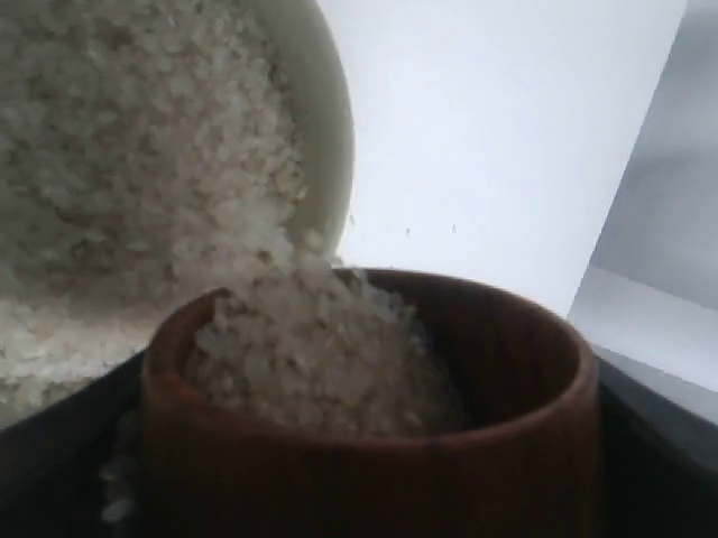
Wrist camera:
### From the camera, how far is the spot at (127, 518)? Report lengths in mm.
Around 84 mm.

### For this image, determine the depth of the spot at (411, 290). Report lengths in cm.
Around 13.1 cm.

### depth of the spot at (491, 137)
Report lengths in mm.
Around 318 mm.

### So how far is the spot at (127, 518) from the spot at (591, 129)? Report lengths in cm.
Around 41.3 cm.

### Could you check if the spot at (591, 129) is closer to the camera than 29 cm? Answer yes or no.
No.

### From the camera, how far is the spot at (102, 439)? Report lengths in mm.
Around 79 mm.

